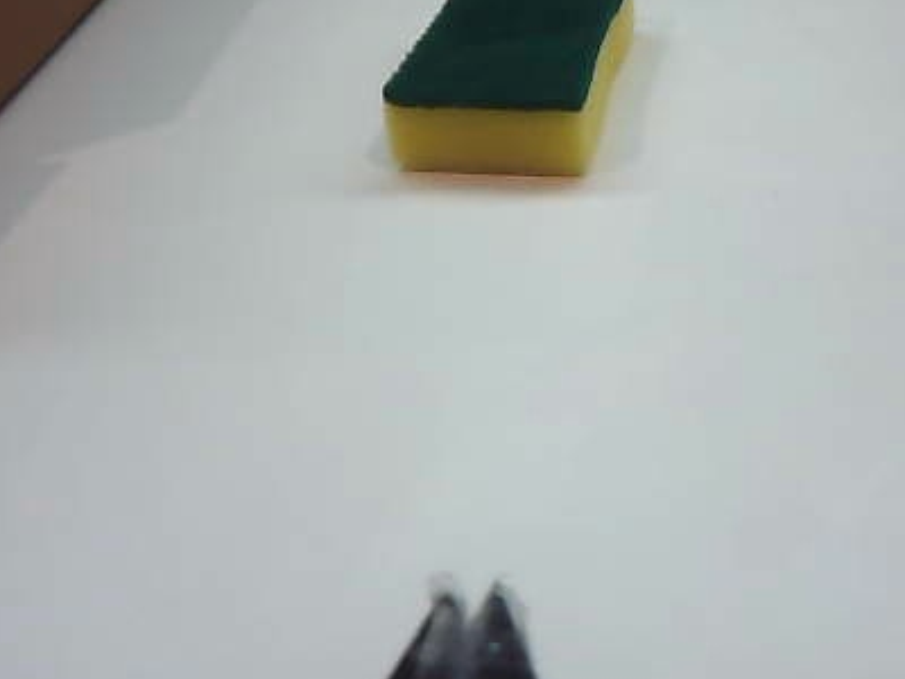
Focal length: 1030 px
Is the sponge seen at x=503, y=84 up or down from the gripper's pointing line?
down
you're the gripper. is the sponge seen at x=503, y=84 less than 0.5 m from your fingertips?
yep
